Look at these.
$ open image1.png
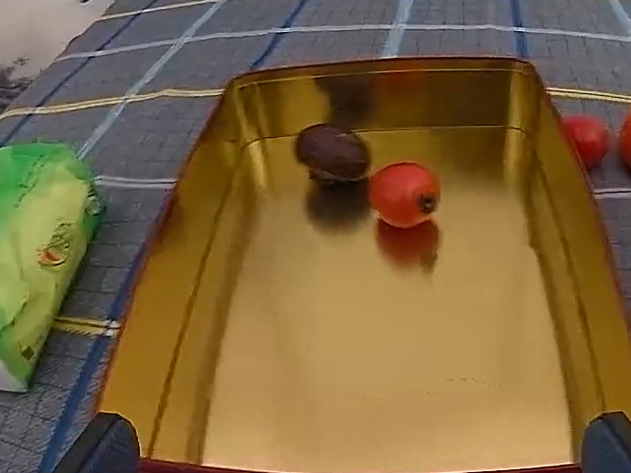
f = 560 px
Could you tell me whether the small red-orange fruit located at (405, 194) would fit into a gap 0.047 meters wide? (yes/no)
yes
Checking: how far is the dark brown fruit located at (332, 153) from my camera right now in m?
0.281 meters from the camera.
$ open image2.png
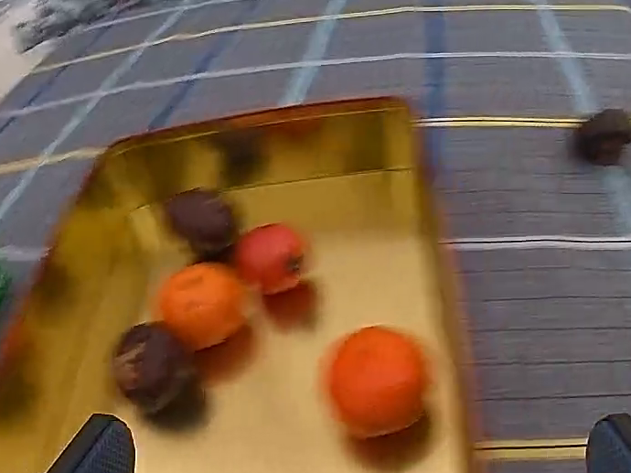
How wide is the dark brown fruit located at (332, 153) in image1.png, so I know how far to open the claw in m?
My estimate is 0.038 meters.
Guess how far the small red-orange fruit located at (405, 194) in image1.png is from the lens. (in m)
0.258 meters, roughly.
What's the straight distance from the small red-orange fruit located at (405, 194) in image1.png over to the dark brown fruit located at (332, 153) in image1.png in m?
Approximately 0.048 meters.
